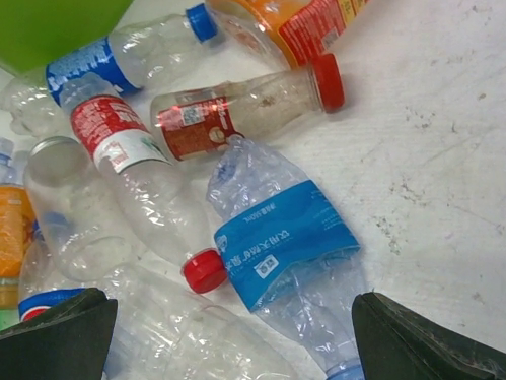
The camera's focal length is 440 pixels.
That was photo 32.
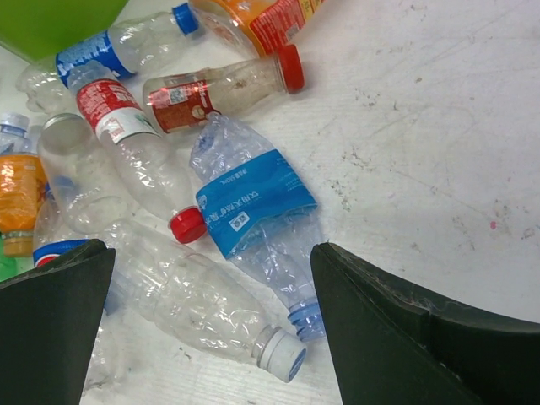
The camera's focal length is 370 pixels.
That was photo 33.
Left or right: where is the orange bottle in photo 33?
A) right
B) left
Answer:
B) left
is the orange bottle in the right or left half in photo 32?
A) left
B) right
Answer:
A) left
